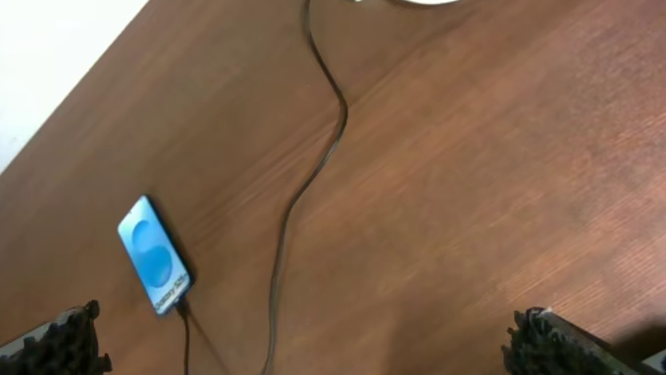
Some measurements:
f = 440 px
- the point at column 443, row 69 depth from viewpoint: 44.4 cm.
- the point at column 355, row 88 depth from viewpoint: 48.7 cm.
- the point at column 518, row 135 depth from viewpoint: 40.2 cm.
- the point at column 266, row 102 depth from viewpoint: 54.0 cm.
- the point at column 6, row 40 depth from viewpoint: 62.1 cm.
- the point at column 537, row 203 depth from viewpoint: 38.5 cm.
